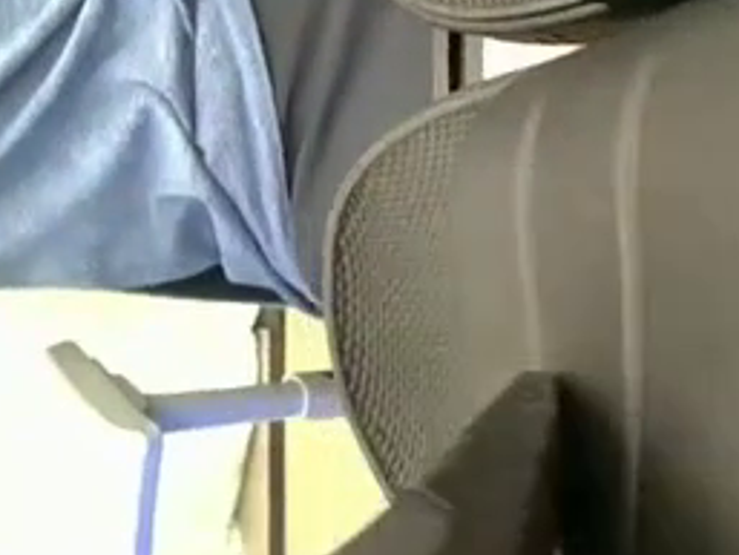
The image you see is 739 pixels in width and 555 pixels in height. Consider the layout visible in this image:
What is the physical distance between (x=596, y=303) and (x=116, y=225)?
57.9cm

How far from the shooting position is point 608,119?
9.7 centimetres

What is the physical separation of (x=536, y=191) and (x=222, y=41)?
48.4 cm

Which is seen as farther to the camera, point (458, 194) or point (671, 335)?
point (458, 194)

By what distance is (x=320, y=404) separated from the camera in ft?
2.459

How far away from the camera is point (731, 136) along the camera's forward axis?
0.249 feet

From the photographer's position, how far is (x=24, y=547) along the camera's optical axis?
6.233ft

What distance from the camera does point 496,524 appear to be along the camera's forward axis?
6.8 centimetres

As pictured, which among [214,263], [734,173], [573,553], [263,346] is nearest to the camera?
[734,173]

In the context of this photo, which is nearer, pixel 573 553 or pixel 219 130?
pixel 573 553

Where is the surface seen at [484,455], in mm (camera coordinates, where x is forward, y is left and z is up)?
(80, -10, -15)

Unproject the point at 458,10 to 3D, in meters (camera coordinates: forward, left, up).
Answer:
(0.164, -0.016, 0.047)

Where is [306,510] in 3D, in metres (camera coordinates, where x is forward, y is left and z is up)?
(1.925, 0.118, -0.466)

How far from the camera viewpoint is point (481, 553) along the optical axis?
6.4 centimetres

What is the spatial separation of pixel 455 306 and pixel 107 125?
482 mm

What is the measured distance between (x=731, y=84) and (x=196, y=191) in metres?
0.559

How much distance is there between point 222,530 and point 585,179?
7.321ft

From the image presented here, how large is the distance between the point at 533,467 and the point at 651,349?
0.73 inches

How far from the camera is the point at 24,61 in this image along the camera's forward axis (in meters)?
0.567

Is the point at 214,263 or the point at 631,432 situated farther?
the point at 214,263

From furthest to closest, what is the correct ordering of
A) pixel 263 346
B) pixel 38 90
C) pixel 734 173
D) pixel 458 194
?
1. pixel 263 346
2. pixel 38 90
3. pixel 458 194
4. pixel 734 173

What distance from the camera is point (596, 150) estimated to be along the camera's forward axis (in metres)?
0.099

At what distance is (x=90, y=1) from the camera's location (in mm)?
553
